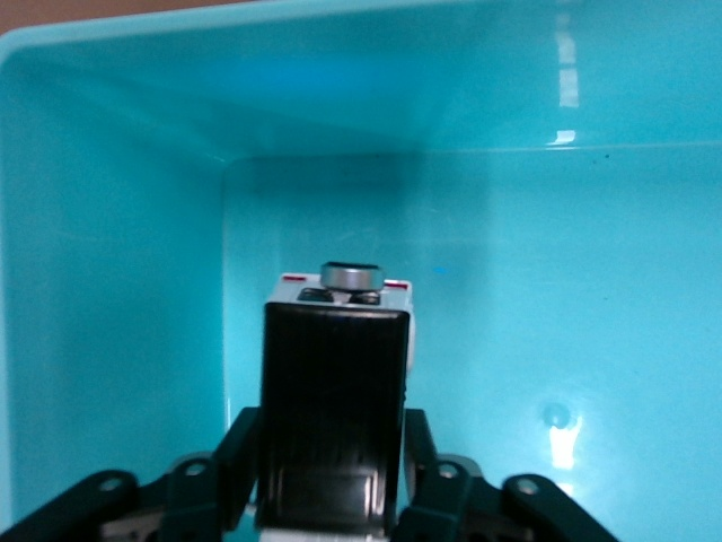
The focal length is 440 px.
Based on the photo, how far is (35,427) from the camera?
0.12m

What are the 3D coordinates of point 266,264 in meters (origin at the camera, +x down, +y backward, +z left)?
(-0.004, -0.198, 0.044)

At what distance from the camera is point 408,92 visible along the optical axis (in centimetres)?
13.5

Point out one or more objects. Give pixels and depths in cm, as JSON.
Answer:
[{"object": "white jeep toy", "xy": [337, 379], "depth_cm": 12.2}]

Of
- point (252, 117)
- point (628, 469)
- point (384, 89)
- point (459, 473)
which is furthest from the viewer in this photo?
point (628, 469)

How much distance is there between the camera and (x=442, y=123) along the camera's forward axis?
0.16m

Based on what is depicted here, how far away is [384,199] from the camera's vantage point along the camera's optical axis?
18.8 centimetres

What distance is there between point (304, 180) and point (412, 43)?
9.4 cm

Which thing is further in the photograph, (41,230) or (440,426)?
(440,426)

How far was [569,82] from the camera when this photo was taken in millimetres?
129

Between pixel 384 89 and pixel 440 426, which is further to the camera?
pixel 440 426

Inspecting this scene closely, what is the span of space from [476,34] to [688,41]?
5.4cm

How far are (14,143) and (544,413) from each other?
0.20m

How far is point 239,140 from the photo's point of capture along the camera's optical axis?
17.4 centimetres

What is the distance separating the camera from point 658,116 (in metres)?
0.15

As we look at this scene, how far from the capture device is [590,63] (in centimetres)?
11.9

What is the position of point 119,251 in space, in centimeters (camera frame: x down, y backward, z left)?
(-0.7, -14.7, 8.3)

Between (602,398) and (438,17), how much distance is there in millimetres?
156
